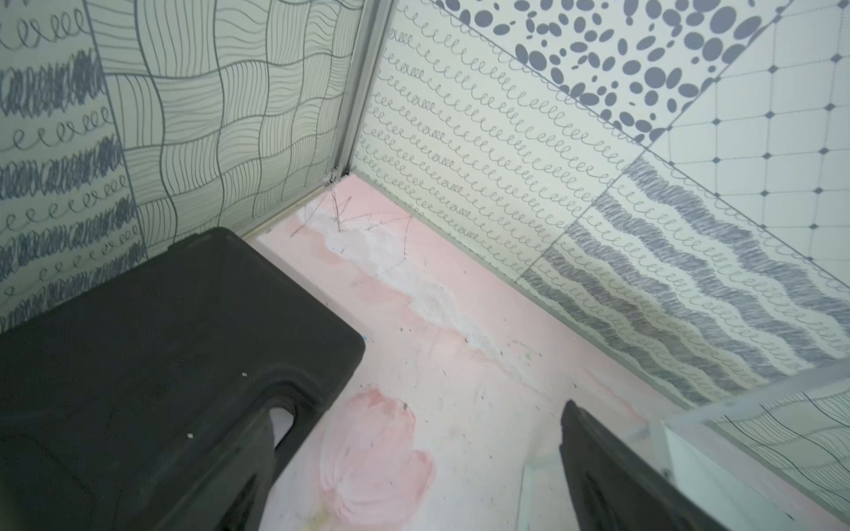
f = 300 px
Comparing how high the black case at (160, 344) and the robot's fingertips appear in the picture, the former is higher.
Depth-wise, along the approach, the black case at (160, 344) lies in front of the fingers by 9.9 cm.
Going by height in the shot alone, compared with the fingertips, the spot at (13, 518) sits lower.
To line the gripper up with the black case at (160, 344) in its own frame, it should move 18.2 cm left and 5.7 cm down.
